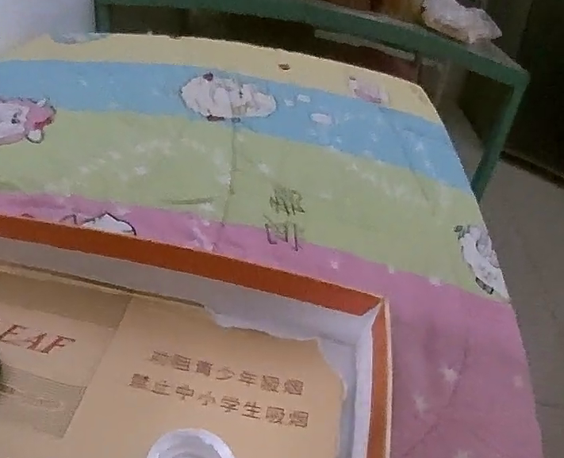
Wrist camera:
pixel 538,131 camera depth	178.6 centimeters
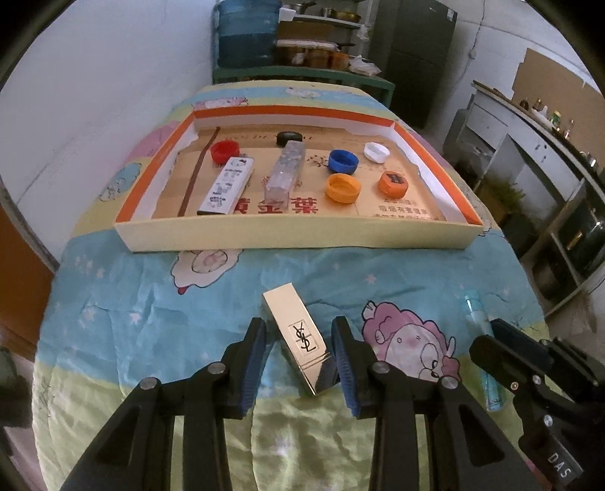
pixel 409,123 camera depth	174.8 centimeters
